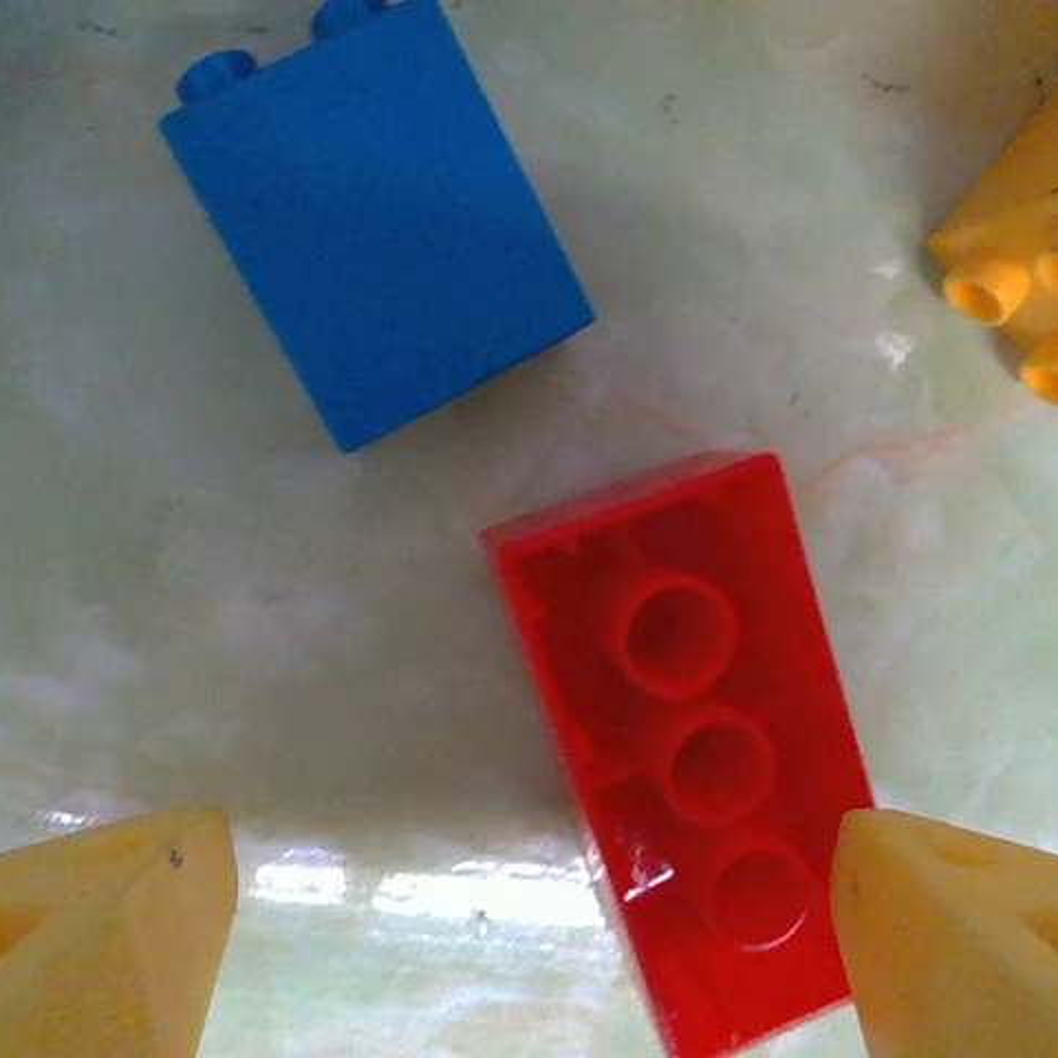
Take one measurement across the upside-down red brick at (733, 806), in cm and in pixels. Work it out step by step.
True size ~ 6.5 cm
Edge pixels: (628, 490), (804, 1019)
Apparent size = sqrt((804 - 628)**2 + (1019 - 490)**2) = 558 px
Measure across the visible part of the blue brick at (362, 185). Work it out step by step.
True size ~ 3.8 cm
Edge pixels: (293, 54), (471, 388)
Apparent size = sqrt((471 - 293)**2 + (388 - 54)**2) = 378 px
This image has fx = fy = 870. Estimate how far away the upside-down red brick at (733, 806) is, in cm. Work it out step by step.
Distance from the camera = focal length * true size / apparent size = 870 * 6.5 / 558 = 10.1 cm
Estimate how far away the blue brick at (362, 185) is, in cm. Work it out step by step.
Distance from the camera = focal length * true size / apparent size = 870 * 3.8 / 378 = 8.7 cm
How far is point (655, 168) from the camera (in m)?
0.109
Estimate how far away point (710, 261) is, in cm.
11.1
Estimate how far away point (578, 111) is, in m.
0.107
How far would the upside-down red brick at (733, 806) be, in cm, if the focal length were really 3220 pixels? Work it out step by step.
Distance from the camera = focal length * true size / apparent size = 3220 * 6.5 / 558 = 37.5 cm
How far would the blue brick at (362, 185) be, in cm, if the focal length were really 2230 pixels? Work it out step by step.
Distance from the camera = focal length * true size / apparent size = 2230 * 3.8 / 378 = 22.4 cm
